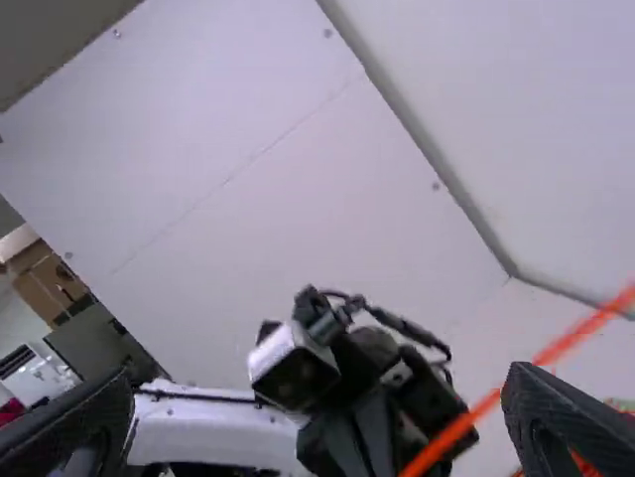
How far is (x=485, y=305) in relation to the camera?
37.01 inches

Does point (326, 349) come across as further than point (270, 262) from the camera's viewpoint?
No

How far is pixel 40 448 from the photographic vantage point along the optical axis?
2.56 inches

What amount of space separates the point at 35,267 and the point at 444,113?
8.864 ft

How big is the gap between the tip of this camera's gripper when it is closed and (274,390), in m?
0.14

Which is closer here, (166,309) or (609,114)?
(609,114)

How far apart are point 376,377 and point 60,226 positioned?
0.82 m

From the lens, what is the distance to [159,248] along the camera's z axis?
2.775ft

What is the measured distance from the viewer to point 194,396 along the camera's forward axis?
1.184 feet

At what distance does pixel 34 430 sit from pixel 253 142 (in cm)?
82.1

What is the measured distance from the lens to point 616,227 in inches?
22.11

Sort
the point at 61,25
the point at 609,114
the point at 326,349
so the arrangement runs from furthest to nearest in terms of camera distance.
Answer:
the point at 61,25 > the point at 609,114 > the point at 326,349

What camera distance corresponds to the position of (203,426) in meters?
0.34

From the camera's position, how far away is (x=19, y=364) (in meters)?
3.56

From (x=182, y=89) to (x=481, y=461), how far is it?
2.881 ft

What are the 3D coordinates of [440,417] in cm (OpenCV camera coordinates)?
(7.4, 10.6, 23.6)

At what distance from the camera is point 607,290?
2.225 feet

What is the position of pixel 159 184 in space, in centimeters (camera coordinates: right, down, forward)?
(-34.1, -12.5, 82.8)

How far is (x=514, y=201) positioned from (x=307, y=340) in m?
0.67

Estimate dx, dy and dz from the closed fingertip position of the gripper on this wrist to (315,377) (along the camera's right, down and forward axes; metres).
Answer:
(-0.003, 0.042, 0.127)

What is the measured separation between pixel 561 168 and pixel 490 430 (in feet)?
1.43

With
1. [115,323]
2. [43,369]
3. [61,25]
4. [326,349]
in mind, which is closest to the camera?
[326,349]

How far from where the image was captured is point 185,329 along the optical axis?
2.872 feet

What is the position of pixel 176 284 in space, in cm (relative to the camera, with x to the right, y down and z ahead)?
(-31.6, 9.2, 86.0)

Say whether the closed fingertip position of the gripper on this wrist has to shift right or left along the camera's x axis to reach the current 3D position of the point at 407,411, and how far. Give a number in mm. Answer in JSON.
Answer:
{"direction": "right", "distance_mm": 53}

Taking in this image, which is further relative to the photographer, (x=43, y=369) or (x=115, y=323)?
(x=43, y=369)

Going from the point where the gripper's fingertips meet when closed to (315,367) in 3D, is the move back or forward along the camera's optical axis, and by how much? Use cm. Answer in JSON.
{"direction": "forward", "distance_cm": 12.4}
